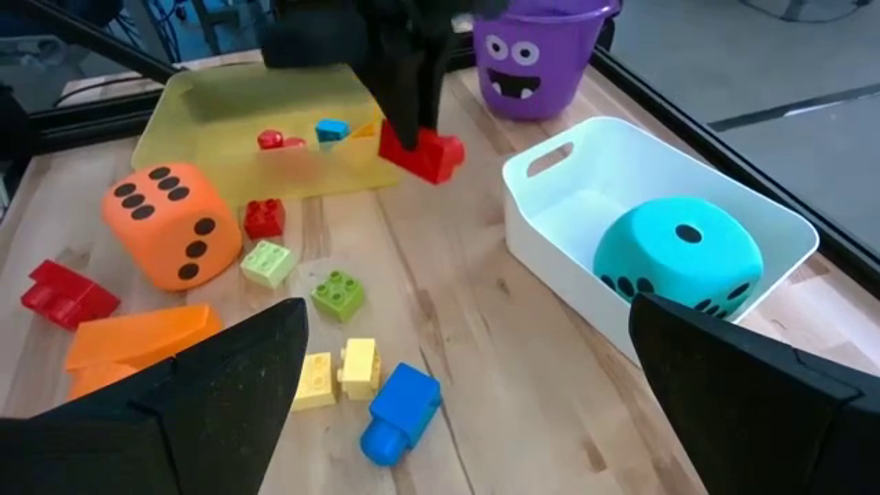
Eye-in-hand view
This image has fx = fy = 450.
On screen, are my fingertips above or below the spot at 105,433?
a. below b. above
b
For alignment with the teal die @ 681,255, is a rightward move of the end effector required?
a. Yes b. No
a
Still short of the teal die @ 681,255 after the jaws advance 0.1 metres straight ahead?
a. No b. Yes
b
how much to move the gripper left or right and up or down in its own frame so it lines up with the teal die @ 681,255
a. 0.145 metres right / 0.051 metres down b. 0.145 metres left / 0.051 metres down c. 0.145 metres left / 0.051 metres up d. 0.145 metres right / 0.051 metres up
a
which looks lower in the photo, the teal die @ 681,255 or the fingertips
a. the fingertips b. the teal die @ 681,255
a
